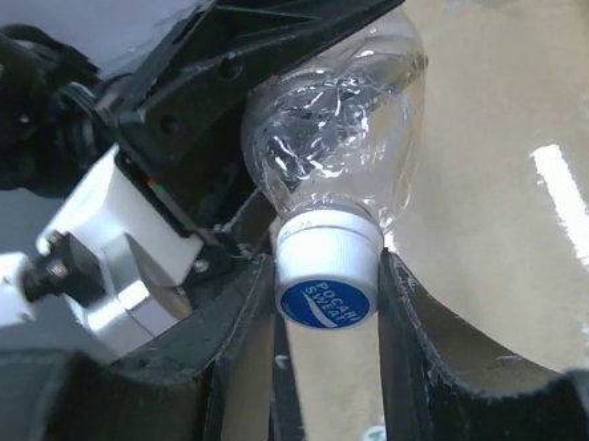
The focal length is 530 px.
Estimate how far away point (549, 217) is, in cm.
43.9
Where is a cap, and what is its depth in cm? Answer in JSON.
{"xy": [329, 247], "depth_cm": 13.2}
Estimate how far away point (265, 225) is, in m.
0.23
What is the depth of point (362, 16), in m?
0.21
